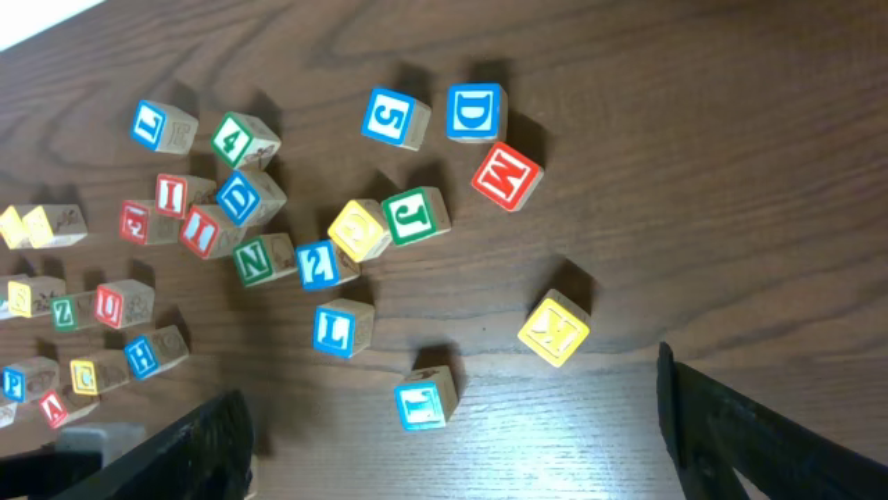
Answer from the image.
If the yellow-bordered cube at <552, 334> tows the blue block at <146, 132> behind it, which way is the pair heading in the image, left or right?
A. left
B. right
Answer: B
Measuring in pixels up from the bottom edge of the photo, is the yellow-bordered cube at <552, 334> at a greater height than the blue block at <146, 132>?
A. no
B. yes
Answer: A
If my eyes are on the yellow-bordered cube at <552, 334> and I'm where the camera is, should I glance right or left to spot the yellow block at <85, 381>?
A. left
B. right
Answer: A
